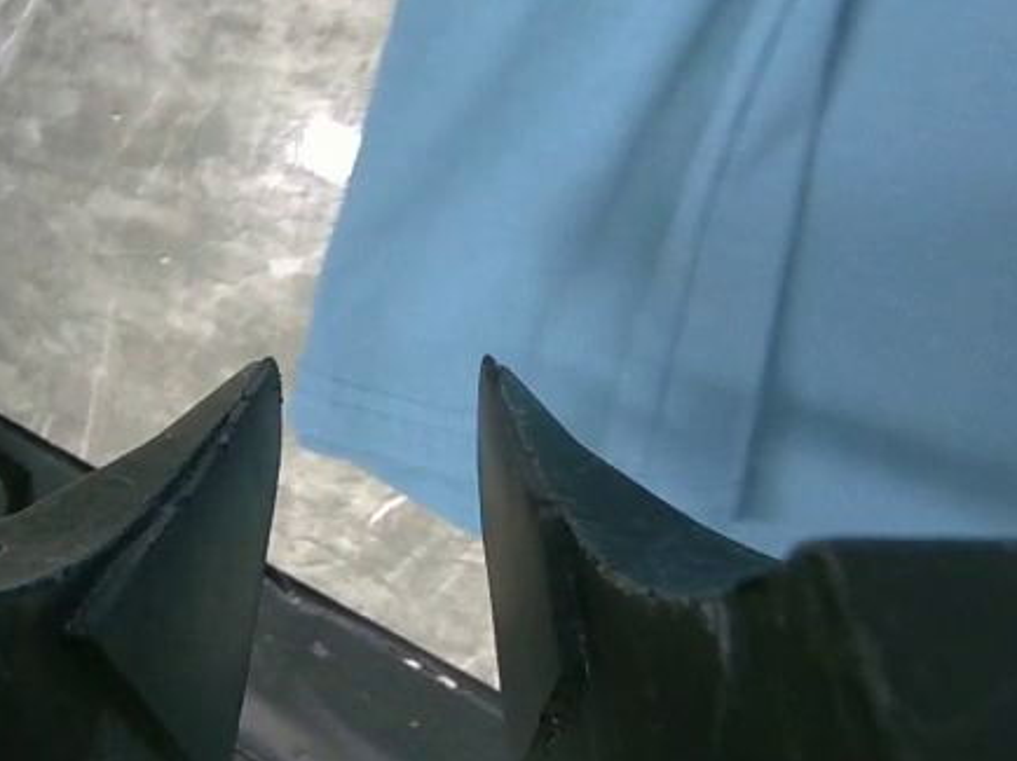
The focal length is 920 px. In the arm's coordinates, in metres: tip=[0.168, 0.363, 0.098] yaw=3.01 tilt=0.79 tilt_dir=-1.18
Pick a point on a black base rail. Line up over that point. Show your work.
Black base rail: pixel (343, 748)
Where the gripper would land: (548, 283)
Offset right in the image ≈ -0.060 m
Offset up in the image ≈ -0.151 m
Image right, in the arm's axes = (cos(yaw), sin(yaw)) = (cos(3.01), sin(3.01)) = (-0.991, 0.131)
Image up, in the arm's axes = (-sin(yaw), cos(yaw)) = (-0.131, -0.991)
Move = offset right · image right + offset up · image up = -0.060 · (-0.991, 0.131) + (-0.151) · (-0.131, -0.991) = (0.079, 0.142) m
Target = tip + move = (0.168, 0.363) + (0.079, 0.142) = (0.247, 0.505) m
Length of the move = √(0.079² + 0.142²) = 0.162 m
Lined up already (within 0.02 m)? 0.162 ≥ 0.02, so no
